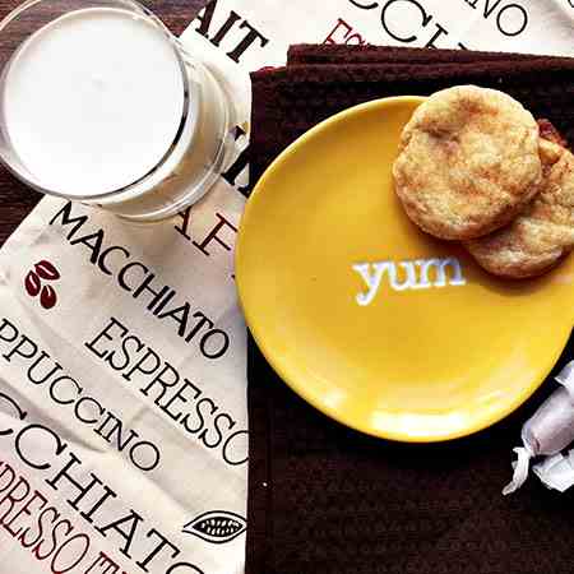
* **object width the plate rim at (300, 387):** 16 cm
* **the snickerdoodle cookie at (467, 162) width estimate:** 7 cm
